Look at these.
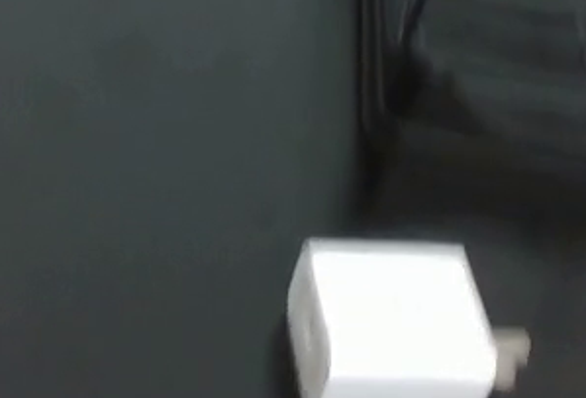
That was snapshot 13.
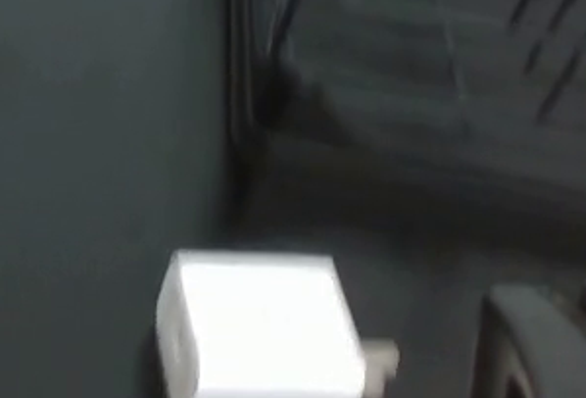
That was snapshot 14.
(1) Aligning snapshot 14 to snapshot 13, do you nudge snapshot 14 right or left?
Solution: Right
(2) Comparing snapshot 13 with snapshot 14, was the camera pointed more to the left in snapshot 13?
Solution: Yes
